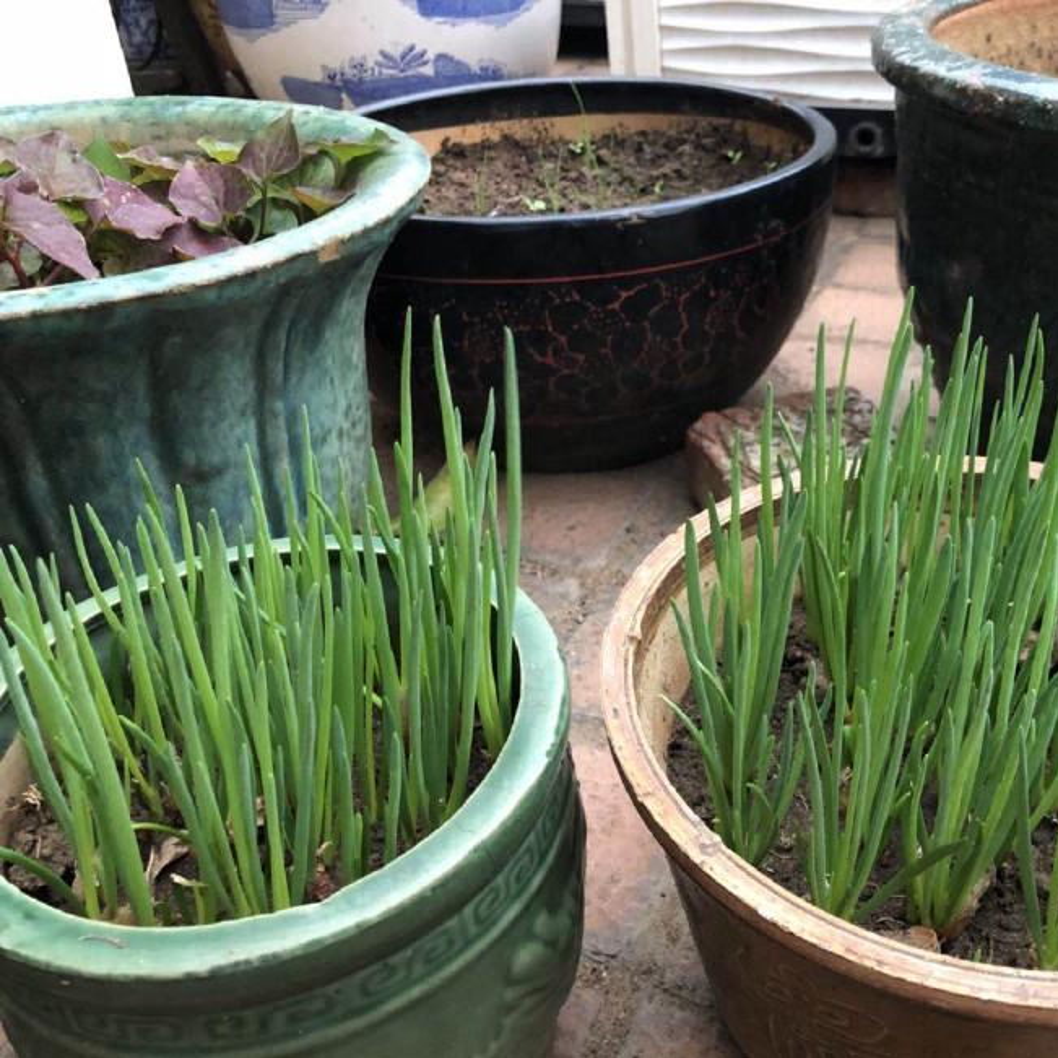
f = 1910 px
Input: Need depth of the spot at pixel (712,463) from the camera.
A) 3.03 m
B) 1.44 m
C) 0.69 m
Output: B
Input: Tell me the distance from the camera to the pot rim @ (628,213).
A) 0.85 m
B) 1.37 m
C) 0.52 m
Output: B
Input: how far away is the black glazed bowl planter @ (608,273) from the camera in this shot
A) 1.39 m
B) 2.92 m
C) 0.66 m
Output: A
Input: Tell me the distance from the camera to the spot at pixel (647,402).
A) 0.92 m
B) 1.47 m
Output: B
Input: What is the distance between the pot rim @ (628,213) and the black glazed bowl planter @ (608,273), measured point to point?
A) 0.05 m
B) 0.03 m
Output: A
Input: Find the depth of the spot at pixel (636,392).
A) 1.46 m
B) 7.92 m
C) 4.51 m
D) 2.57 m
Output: A
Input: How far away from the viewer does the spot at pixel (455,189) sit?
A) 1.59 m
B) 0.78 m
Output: A
